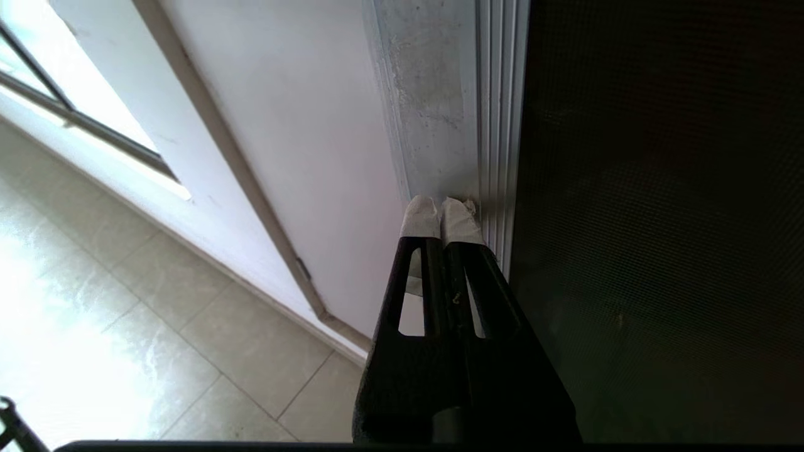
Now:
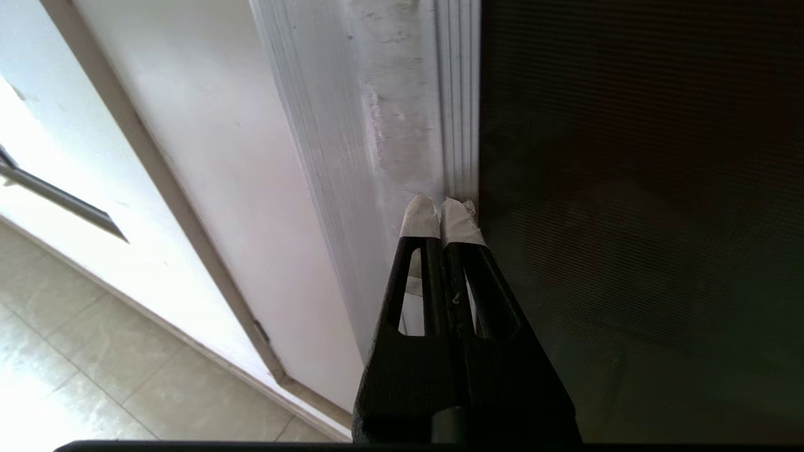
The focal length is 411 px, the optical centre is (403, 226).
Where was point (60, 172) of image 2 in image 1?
[113, 113]
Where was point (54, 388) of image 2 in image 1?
[120, 314]
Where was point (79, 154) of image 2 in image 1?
[130, 91]
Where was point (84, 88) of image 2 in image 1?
[132, 19]
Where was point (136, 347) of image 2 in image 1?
[188, 282]
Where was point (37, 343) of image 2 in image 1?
[103, 275]
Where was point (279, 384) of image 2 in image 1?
[320, 320]
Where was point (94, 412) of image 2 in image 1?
[155, 337]
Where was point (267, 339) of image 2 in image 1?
[309, 276]
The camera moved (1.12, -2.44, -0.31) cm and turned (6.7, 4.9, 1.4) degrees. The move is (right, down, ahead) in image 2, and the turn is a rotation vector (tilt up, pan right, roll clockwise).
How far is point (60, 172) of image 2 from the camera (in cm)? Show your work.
Same point in image 1: (113, 113)
Lens distortion: small
Corrected for the turn = (113, 113) rotated by (-6.7, -4.9, -1.4) degrees = (63, 165)
Parallax in y = 165 - 172 = -7 px, too small to triangulate
Depth by eye ≈ 135.7 cm
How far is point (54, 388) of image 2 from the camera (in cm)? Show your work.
Same point in image 1: (120, 314)
Lens distortion: small
Corrected for the turn = (120, 314) rotated by (-6.7, -4.9, -1.4) degrees = (56, 382)
Parallax in y = 382 - 388 = -6 px, too small to triangulate
Depth by eye ≈ 157.7 cm
